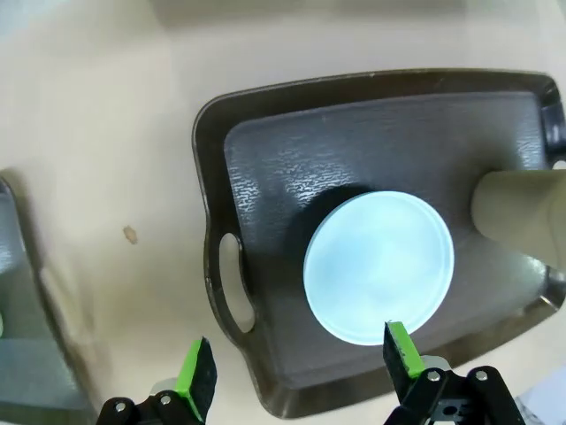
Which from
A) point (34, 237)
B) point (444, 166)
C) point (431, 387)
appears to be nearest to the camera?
point (431, 387)

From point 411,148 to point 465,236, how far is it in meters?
0.115

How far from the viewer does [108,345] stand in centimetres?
25.8

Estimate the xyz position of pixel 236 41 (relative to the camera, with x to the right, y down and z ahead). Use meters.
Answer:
(-0.035, -0.147, 0.237)

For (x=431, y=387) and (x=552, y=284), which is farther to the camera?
(x=552, y=284)

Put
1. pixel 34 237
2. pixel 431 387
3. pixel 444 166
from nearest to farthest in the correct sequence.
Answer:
1. pixel 431 387
2. pixel 34 237
3. pixel 444 166

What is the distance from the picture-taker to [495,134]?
28.7 cm

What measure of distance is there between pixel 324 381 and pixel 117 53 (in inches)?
14.15

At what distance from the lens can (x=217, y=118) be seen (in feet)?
0.775

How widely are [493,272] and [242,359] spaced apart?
29.5cm

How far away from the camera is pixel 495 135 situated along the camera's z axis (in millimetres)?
287

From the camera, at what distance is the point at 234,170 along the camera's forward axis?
249 millimetres

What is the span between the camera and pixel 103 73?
221mm

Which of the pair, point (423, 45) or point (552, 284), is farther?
point (552, 284)

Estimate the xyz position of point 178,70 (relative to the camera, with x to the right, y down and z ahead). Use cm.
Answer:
(-8.1, -12.0, 23.2)

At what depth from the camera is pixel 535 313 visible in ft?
1.032

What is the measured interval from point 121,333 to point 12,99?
9.50 inches

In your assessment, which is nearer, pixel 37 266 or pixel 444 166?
pixel 37 266

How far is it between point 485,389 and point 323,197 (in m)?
0.204

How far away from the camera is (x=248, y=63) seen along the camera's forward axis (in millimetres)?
241

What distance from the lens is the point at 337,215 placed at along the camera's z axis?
22.5 centimetres

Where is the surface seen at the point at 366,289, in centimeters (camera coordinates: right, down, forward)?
(6.8, 5.4, 23.8)

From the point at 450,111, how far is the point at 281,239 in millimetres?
207
